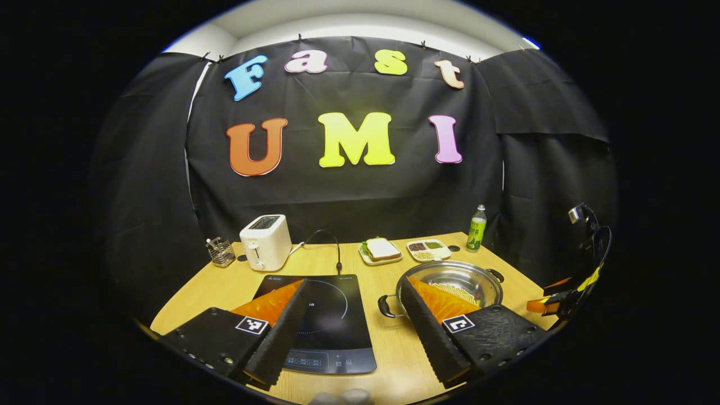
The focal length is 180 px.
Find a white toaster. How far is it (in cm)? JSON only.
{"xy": [266, 234], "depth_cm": 46.8}
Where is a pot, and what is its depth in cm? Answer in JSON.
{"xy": [461, 274], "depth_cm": 39.4}
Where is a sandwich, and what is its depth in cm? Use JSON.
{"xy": [378, 248], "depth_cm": 60.3}
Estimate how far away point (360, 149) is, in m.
0.745
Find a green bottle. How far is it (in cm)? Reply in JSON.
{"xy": [478, 221], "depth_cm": 51.5}
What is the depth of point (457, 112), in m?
0.725
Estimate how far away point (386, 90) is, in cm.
69.4
